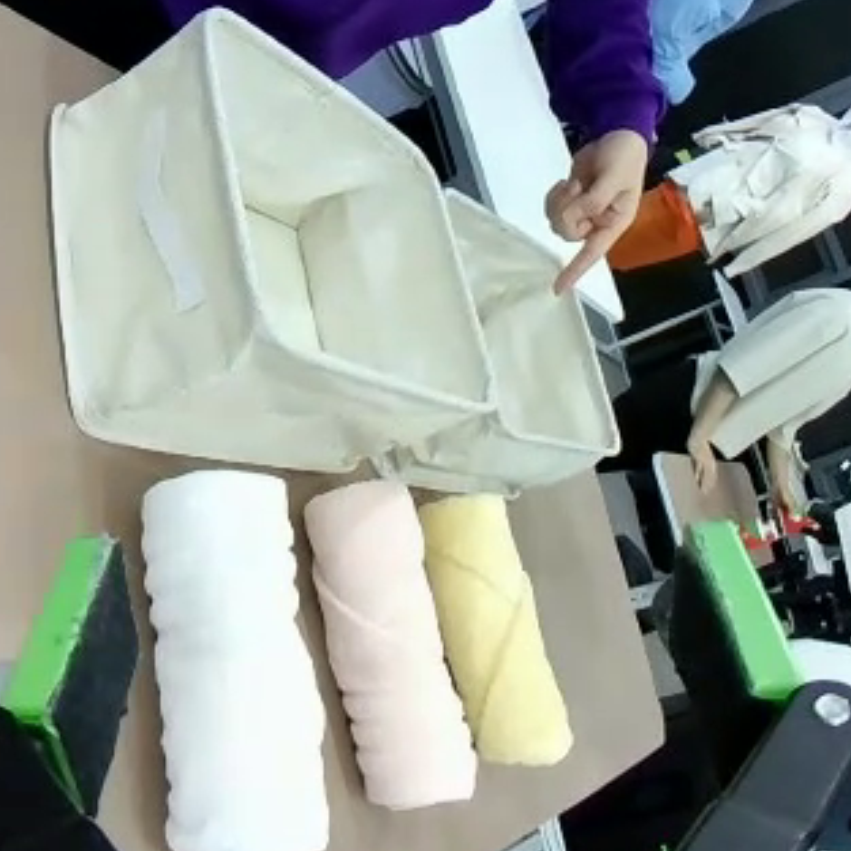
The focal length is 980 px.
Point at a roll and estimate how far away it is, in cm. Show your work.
Location: (381, 626)
Edges: (329, 660), (438, 635)
Apparent span = sqrt((438 - 329)^2 + (660 - 635)^2) = 112 px
Actual span ≈ 7.2 cm
Depth = focal length * actual span / apparent span = 980 * 7.2 / 112 = 63.0 cm
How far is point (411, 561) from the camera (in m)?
0.625
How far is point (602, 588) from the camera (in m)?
1.108
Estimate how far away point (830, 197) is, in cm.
293.0
